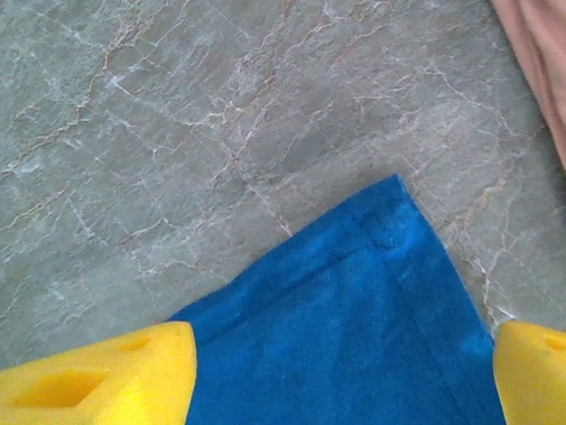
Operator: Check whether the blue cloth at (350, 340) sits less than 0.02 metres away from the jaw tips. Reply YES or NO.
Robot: NO
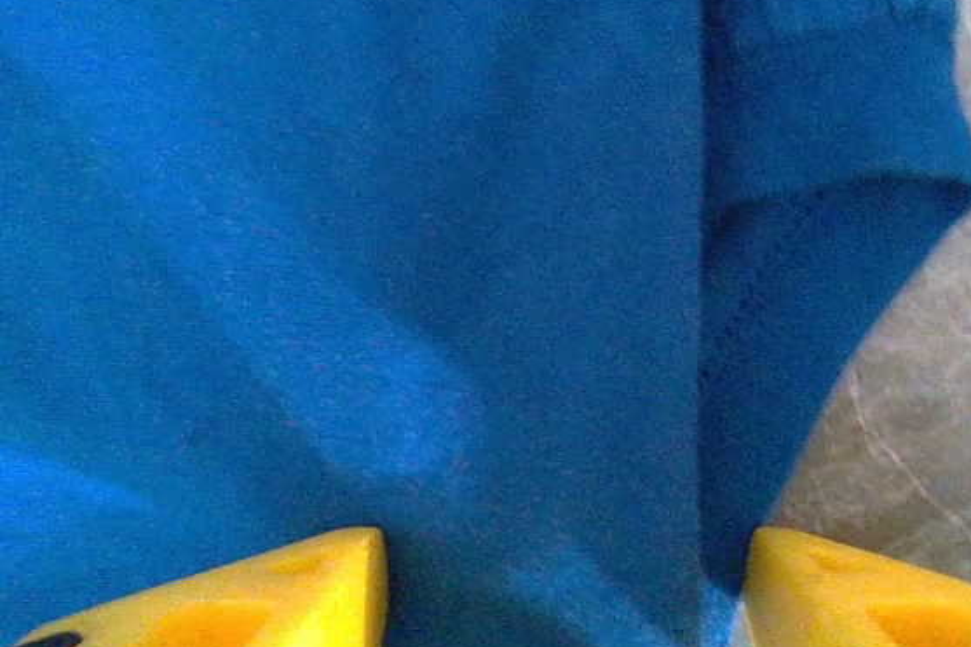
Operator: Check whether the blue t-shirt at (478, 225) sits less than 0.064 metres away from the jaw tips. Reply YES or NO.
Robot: YES
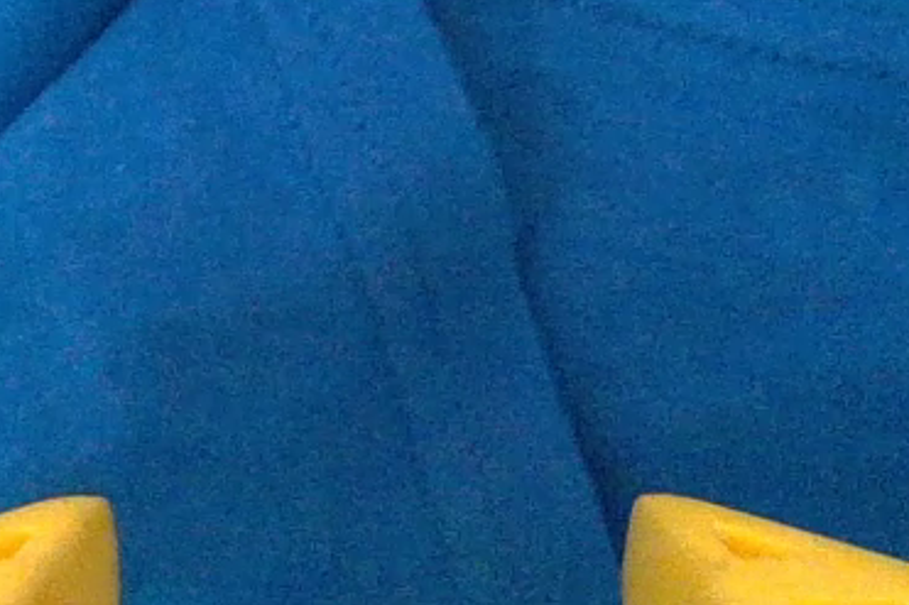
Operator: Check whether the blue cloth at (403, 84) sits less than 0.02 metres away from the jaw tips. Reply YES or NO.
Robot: NO
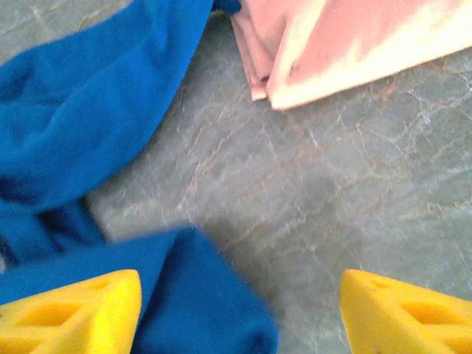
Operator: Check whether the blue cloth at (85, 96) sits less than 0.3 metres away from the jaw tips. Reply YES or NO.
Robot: YES
